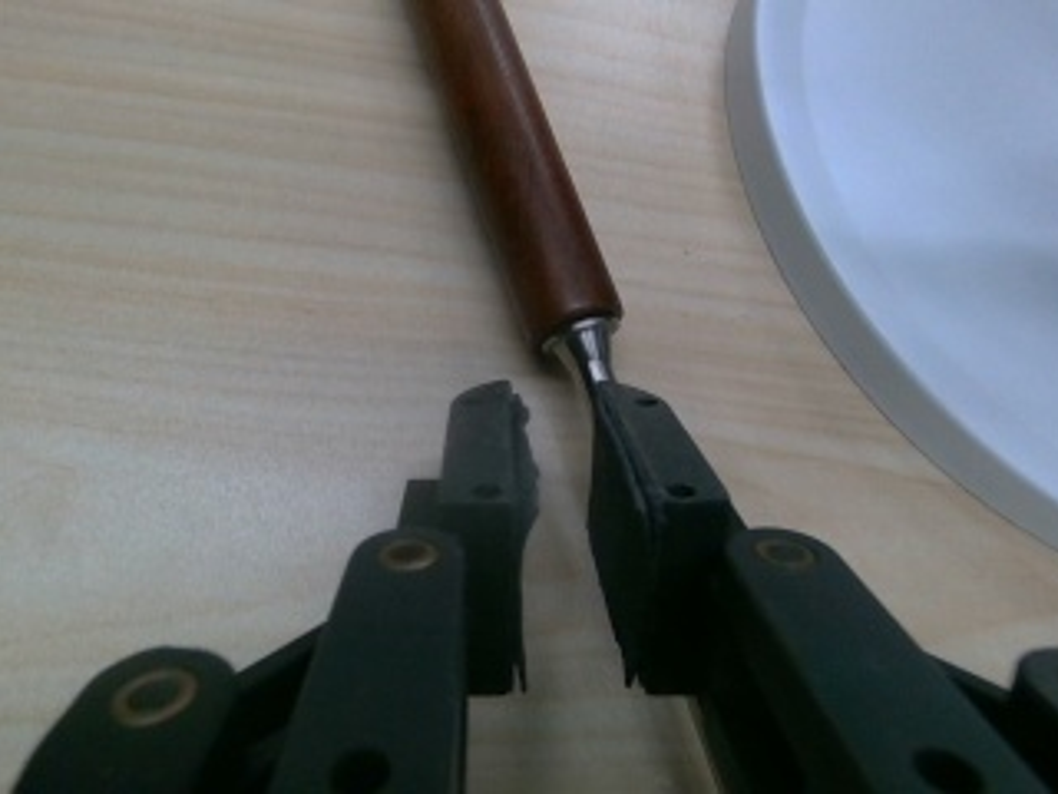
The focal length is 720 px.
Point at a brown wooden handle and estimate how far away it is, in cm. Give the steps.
Pixel: (520, 183)
Endpoints: (475, 177), (556, 149)
Apparent size = √((556 − 475)² + (177 − 149)²) = 86 px
True size ≈ 1.6 cm
Depth = focal length × true size / apparent size = 720 × 1.6 / 86 = 13.4 cm
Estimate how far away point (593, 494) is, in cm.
9.8
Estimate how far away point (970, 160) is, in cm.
15.6
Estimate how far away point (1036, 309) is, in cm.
14.6
